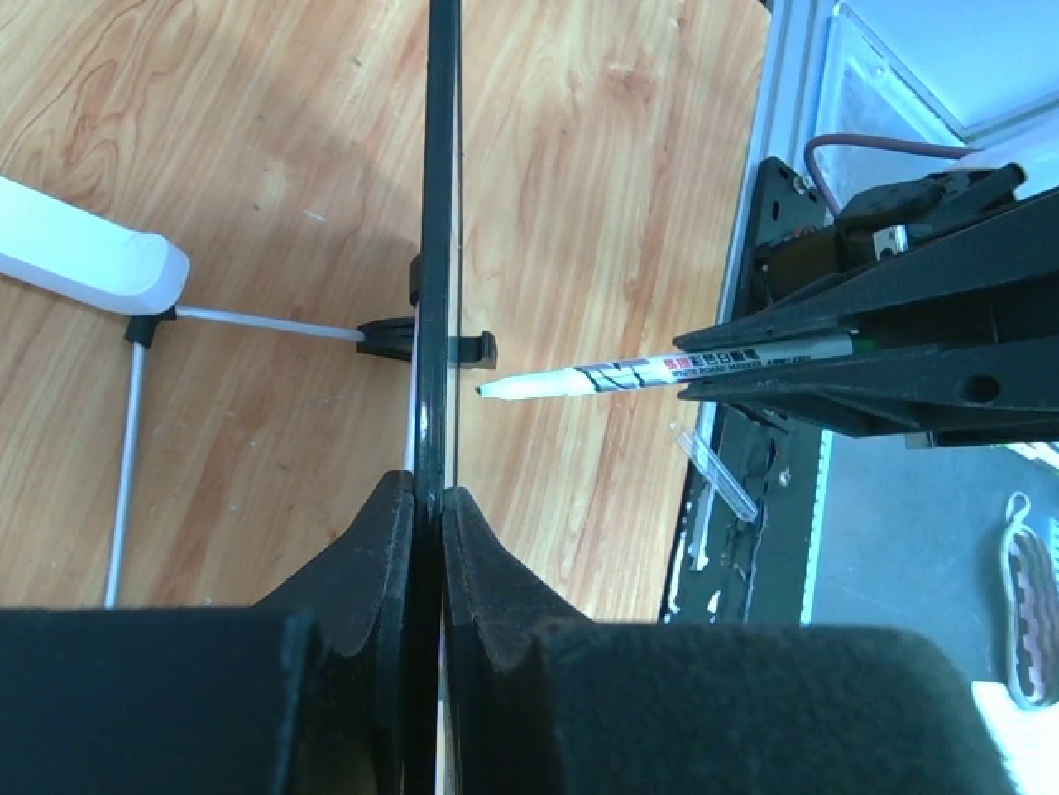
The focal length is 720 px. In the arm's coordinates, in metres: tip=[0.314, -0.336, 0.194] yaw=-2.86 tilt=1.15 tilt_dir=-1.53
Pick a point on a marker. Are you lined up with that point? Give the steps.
Marker: pixel (634, 373)
Where the gripper would land if it went straight down: (238, 525)
Error right in the picture: about 0.095 m
Error up in the picture: about 0.048 m
Picture right, in the arm's axes = (cos(yaw), sin(yaw)) = (cos(-2.86), sin(-2.86)) = (-0.961, -0.278)
Picture up, in the arm's axes = (-sin(yaw), cos(yaw)) = (0.278, -0.961)
Move = error right * picture right + error up * picture up = 0.095 * (-0.961, -0.278) + 0.048 * (0.278, -0.961) = (-0.078, -0.073) m
Target = tip + move = (0.314, -0.336) + (-0.078, -0.073) = (0.236, -0.409) m
Distance to move = sqrt((-0.078)^2 + (-0.073)^2) = 0.107 m
Lined up (within 0.02 m)? 0.107 >= 0.02, so no
